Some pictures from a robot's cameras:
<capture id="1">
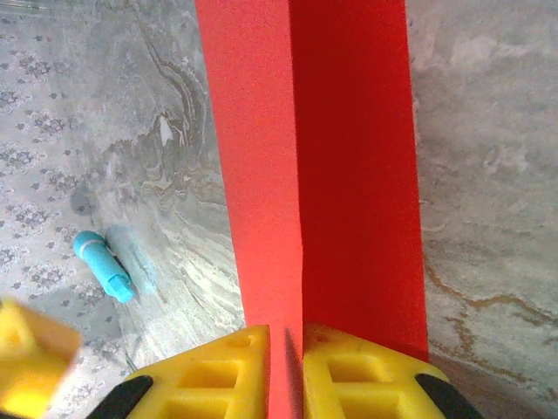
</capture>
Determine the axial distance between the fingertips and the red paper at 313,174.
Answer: 2.1 cm
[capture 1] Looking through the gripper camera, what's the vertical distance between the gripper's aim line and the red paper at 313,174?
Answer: 4.0 cm up
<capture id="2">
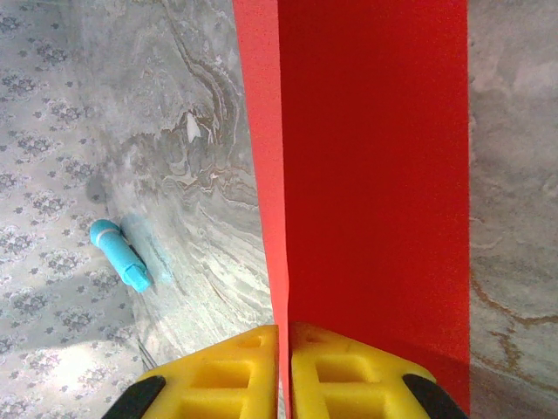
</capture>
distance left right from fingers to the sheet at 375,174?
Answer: 2.6 cm to the right
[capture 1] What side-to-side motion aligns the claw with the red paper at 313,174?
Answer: 0.8 cm to the right
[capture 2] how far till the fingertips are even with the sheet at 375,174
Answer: 2.1 cm
